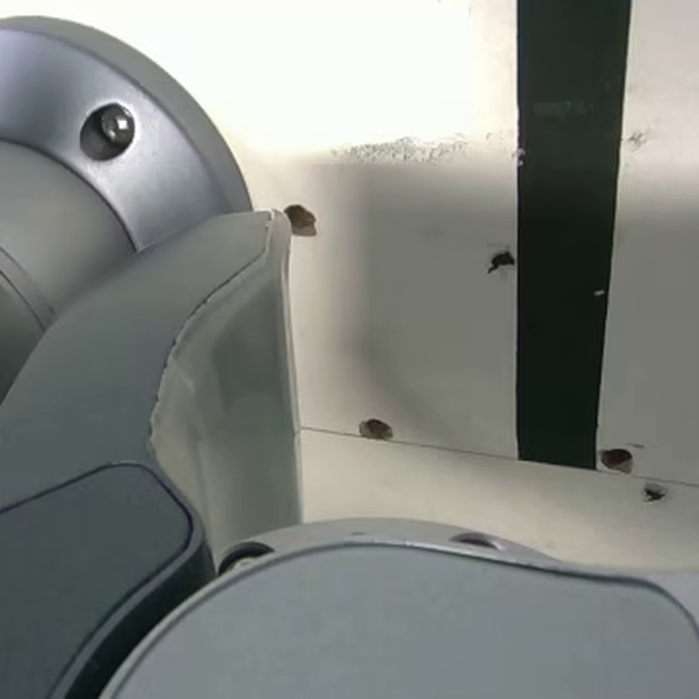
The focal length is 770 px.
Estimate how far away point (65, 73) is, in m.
0.172
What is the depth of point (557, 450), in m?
0.202
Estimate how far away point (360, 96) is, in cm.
16.5
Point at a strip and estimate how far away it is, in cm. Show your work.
Pixel: (571, 151)
Edges: (518, 138), (619, 146)
Apparent size = √((619 - 518)² + (146 - 138)²) = 101 px
True size ≈ 2.0 cm
Depth = focal length · true size / apparent size = 770 · 2.0 / 101 = 15.2 cm
